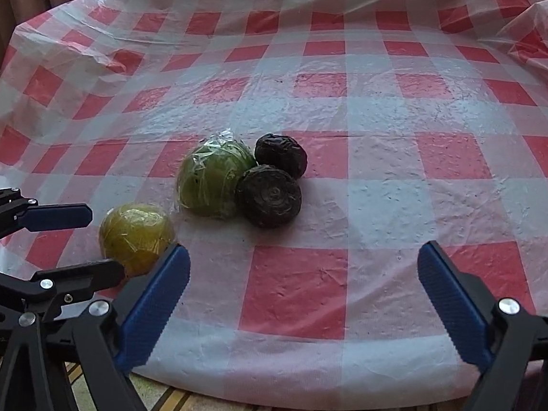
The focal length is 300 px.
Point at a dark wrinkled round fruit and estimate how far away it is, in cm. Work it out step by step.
Location: (270, 199)
Edges: (244, 173), (291, 220)
Apparent size = √((291 - 244)² + (220 - 173)²) = 66 px
True size ≈ 4.0 cm
Distance = focal length · true size / apparent size = 300 · 4.0 / 66 = 18.2 cm
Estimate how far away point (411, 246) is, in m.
0.165
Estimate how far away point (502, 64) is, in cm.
33.4
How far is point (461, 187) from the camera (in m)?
0.192
